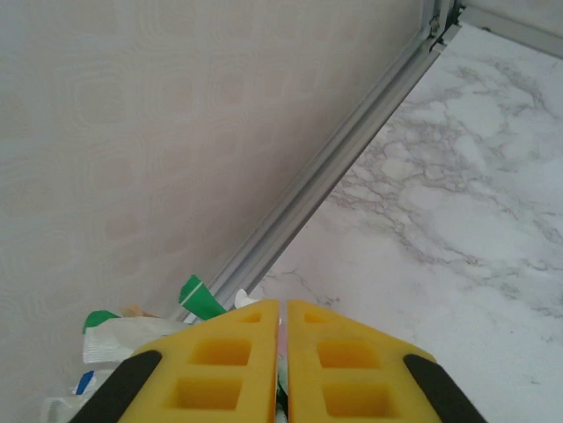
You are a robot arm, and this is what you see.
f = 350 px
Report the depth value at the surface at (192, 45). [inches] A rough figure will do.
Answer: 8 inches
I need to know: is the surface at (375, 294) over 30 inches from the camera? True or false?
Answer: False
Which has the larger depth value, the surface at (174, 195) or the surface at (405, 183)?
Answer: The surface at (405, 183)
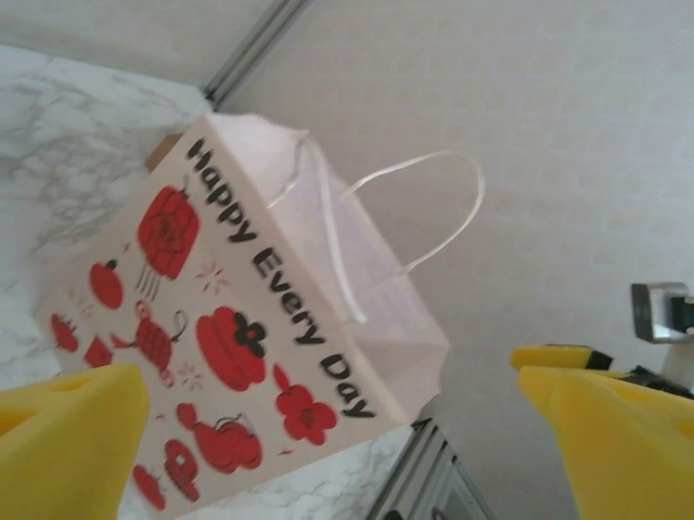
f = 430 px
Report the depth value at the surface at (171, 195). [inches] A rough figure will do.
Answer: 10 inches
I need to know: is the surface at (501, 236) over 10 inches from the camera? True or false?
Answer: True
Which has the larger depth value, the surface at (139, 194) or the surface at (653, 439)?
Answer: The surface at (139, 194)
